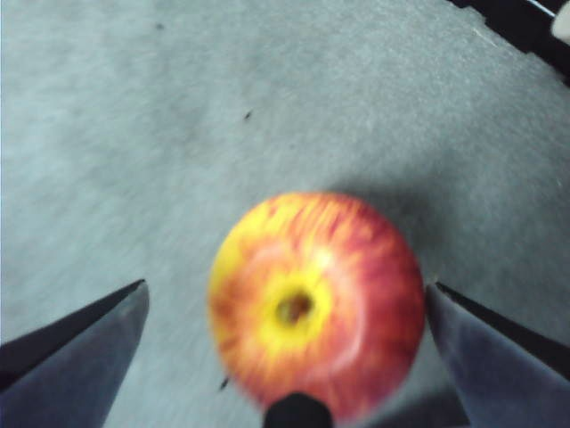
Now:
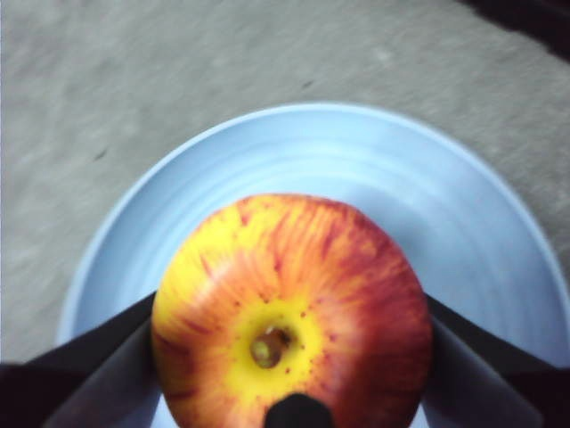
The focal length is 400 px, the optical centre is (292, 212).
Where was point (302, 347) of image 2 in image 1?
moved
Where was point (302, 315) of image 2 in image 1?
moved
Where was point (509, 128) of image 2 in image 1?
out of view
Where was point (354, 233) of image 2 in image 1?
moved
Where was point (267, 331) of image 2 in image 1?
moved
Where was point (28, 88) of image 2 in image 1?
[135, 260]
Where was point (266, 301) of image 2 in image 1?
moved
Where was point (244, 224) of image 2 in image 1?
moved
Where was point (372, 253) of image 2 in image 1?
moved
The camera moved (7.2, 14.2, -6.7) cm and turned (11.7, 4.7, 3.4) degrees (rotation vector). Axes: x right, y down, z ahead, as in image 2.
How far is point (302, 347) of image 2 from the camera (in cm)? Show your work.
In image 1: it moved, so can't triangulate
Depth by eye: about 8.2 cm
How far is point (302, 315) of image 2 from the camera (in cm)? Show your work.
In image 1: it moved, so can't triangulate
Depth by eye: about 8.2 cm
